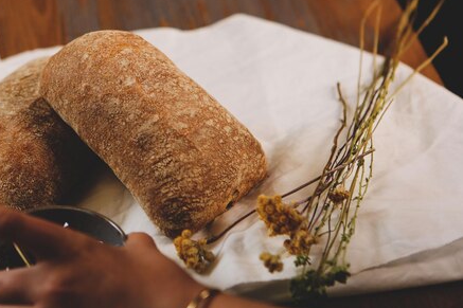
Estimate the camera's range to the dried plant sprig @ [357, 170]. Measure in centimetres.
69.1 centimetres.

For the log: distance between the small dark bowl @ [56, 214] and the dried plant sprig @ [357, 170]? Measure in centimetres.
21.3 centimetres.

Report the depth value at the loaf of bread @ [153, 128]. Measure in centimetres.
70.3 centimetres.

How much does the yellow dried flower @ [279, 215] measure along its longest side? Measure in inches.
1.3 inches.

